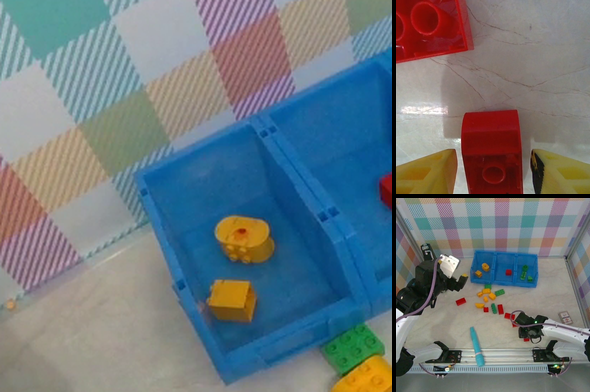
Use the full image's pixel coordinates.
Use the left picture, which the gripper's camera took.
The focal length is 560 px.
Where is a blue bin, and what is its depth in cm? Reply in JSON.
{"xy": [276, 351], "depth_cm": 52.1}
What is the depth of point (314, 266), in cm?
60.5
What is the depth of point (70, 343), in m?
0.659
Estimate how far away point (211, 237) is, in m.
0.675
